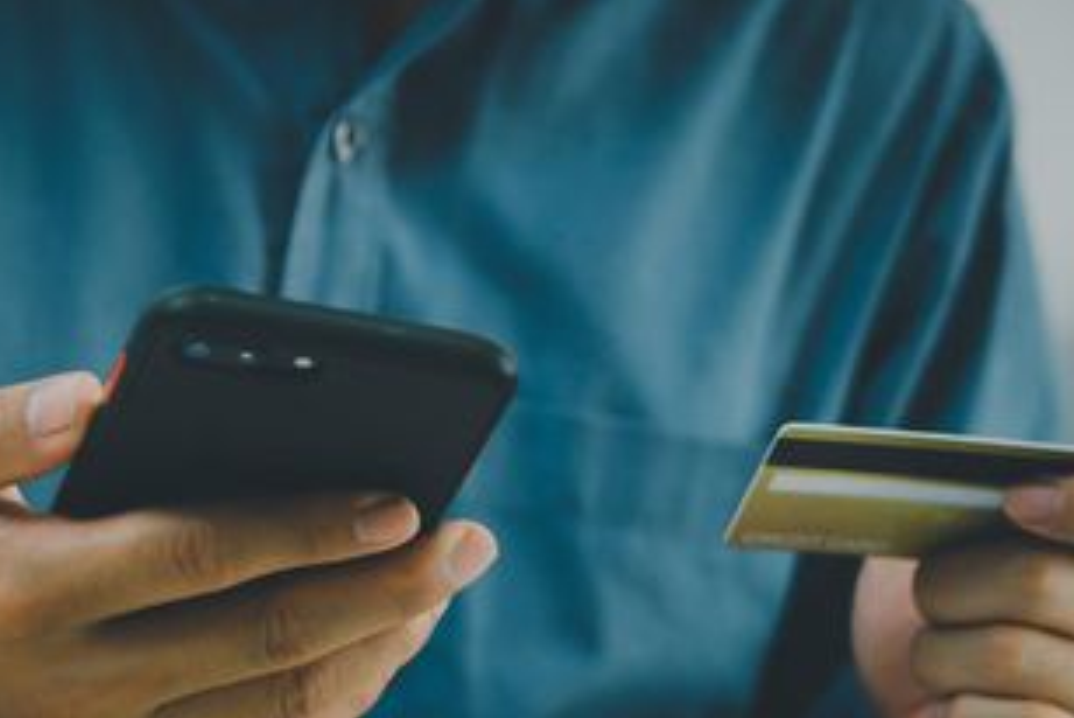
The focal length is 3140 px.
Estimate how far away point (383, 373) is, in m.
0.66
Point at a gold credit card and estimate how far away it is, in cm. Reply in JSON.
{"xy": [890, 488], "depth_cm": 78.5}
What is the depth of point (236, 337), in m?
0.64
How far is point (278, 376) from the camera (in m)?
0.65
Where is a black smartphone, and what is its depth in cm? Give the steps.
Position in the image: (285, 408)
Endpoints: (92, 422), (512, 390)
Size in pixels = sqrt((512 - 92)^2 + (422 - 390)^2) = 421 px
Physical size ≈ 8.9 cm
Depth = focal length * physical size / size in pixels = 3140 * 8.9 / 421 = 66.4 cm
